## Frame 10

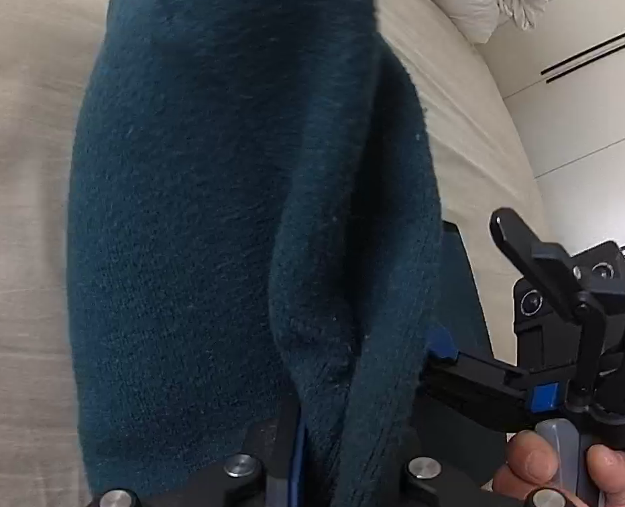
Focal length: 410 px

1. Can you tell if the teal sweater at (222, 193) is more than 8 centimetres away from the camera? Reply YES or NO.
YES
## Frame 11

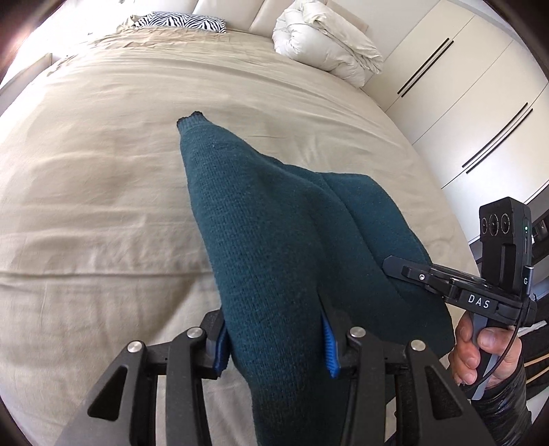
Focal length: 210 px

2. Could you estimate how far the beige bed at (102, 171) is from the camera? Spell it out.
eighteen centimetres
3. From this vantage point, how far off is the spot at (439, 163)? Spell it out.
one hundred thirty-one centimetres
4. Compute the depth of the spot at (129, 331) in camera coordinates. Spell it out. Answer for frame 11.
thirteen centimetres
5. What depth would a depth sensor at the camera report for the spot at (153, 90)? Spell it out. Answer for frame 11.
twenty-nine centimetres
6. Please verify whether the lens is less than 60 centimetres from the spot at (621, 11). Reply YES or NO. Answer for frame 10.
NO
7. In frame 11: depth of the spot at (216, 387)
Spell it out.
fourteen centimetres
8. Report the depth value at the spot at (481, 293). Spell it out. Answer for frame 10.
forty-seven centimetres
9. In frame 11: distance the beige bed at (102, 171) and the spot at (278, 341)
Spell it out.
twenty-five centimetres
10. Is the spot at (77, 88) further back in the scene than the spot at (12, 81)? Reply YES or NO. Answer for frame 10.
YES
